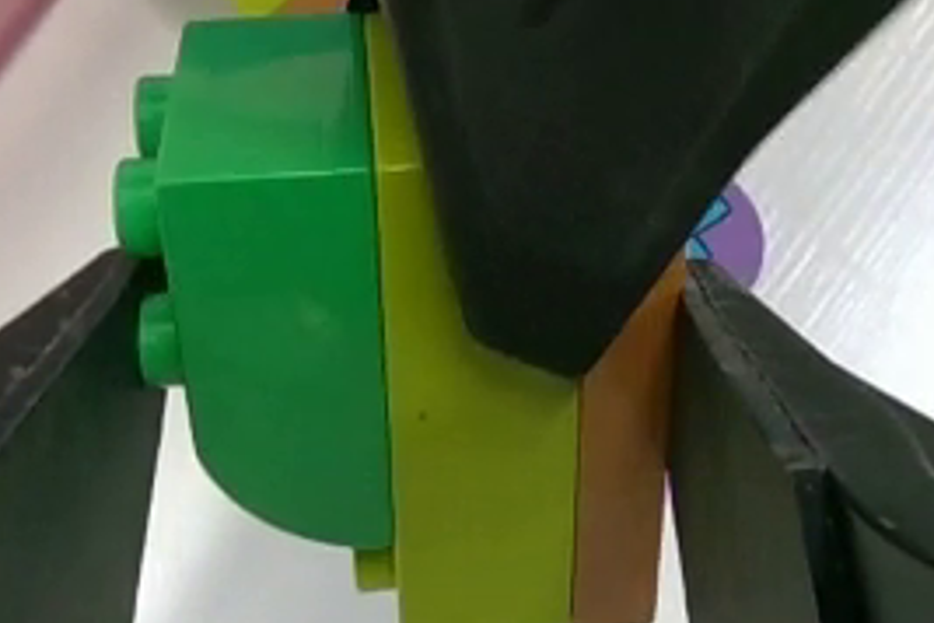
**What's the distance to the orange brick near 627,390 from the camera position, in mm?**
About 136 mm

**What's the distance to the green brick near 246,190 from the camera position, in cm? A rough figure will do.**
About 12 cm

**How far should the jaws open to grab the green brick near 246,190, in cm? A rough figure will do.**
About 2 cm

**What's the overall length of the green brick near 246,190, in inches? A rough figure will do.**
About 2 in

